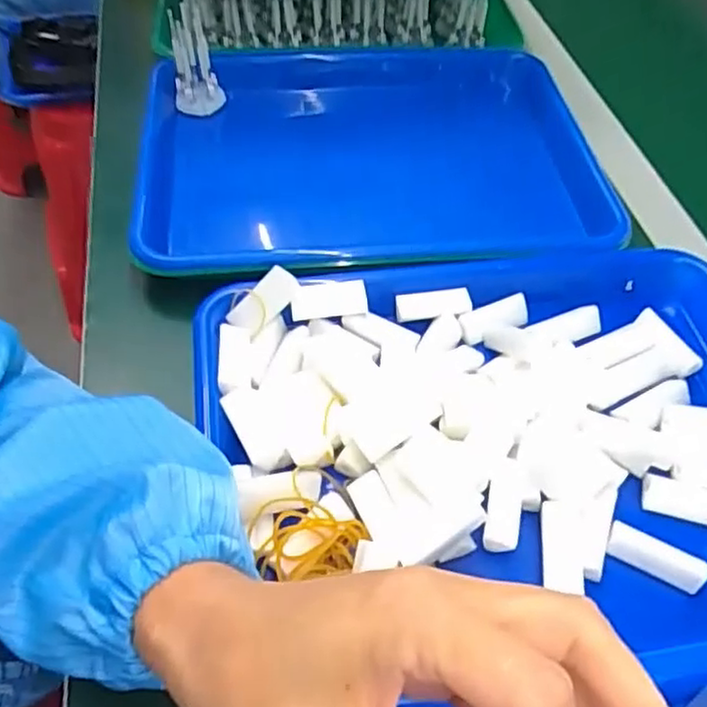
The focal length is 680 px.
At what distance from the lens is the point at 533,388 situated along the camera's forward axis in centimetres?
37.2

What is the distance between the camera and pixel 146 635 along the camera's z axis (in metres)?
0.219

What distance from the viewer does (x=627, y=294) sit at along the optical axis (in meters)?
0.448

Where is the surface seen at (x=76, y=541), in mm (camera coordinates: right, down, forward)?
(-103, 70, 253)

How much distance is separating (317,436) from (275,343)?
0.262 ft

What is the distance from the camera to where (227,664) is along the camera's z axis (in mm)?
197

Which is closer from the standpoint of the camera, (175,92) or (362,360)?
(362,360)

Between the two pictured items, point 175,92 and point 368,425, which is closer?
point 368,425

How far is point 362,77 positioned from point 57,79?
613 millimetres

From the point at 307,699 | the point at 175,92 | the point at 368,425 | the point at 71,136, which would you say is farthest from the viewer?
the point at 71,136

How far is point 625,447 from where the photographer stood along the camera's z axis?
36.0 centimetres

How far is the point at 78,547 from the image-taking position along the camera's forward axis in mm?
253

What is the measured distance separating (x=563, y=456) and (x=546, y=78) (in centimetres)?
36.0

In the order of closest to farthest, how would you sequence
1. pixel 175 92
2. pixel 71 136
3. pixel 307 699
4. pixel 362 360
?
1. pixel 307 699
2. pixel 362 360
3. pixel 175 92
4. pixel 71 136

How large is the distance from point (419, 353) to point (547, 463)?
0.099 meters

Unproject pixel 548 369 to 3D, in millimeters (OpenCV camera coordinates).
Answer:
(111, 9, 388)

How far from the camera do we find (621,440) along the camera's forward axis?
0.361 metres

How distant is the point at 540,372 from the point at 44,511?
26.1 centimetres

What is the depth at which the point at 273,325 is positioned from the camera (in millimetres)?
401

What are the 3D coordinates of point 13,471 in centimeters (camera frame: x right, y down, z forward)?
(-13.2, 4.6, 26.4)

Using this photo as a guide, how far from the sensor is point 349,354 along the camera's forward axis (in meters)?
0.388

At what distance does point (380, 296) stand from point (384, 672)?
0.881 ft
